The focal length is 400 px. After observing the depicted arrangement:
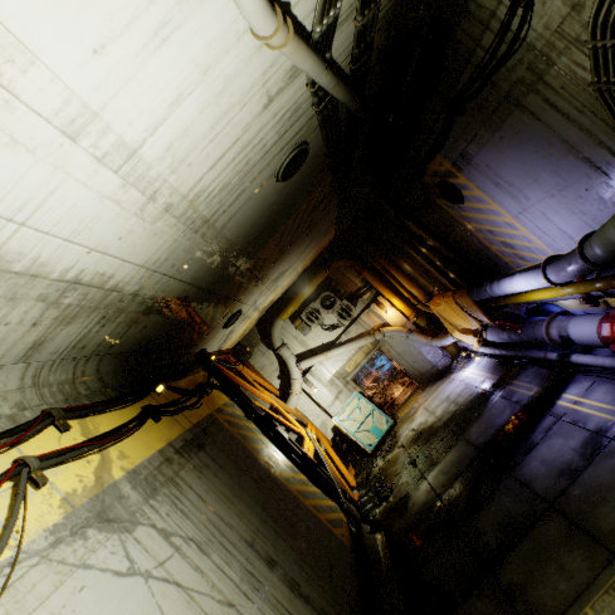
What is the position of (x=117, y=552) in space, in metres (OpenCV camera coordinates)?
(-2.02, 2.61, 4.25)

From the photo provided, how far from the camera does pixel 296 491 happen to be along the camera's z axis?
31.2ft

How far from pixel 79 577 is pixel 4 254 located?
3014 mm

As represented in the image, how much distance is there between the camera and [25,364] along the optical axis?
4.95 m

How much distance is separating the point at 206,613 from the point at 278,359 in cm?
1311

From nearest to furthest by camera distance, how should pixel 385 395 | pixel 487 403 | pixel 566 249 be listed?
1. pixel 566 249
2. pixel 487 403
3. pixel 385 395

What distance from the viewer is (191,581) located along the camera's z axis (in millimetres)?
4723

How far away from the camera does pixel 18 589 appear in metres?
3.23

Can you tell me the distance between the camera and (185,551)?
16.6 ft

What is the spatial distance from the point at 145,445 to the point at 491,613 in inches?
230

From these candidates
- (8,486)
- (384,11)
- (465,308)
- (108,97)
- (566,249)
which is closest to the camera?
(108,97)

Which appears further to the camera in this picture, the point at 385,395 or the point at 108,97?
the point at 385,395

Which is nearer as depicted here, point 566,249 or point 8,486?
point 8,486

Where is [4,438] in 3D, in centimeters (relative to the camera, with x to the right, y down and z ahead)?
(-324, 140, 426)

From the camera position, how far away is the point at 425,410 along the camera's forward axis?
15.0 meters

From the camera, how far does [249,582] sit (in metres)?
5.50

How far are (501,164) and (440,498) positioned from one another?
7646mm

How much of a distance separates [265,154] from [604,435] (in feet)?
24.1

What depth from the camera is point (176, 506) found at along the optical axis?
18.5 feet

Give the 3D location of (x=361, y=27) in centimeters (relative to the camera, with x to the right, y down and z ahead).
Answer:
(70, -364, 523)

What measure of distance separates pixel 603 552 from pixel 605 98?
6092mm

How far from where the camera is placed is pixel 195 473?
6726 mm

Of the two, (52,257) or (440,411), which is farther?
(440,411)
